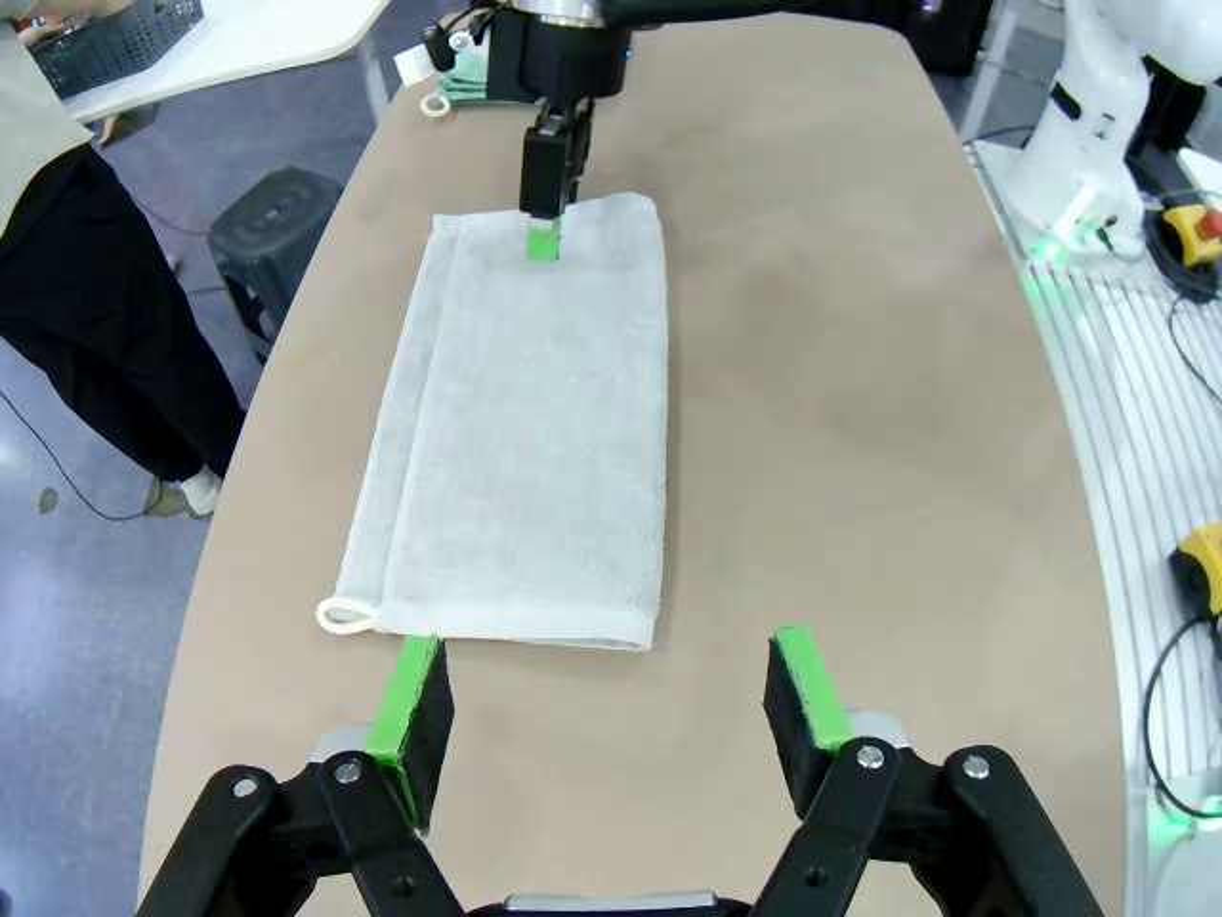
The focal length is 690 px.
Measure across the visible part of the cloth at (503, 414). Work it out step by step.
Physical size ≈ 18.6 cm
Endpoints: (383, 407), (665, 424)
Size in pixels = √((665 - 383)² + (424 - 407)²) = 283 px
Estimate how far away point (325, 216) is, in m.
1.18
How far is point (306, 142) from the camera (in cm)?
201.4
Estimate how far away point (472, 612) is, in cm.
37.7
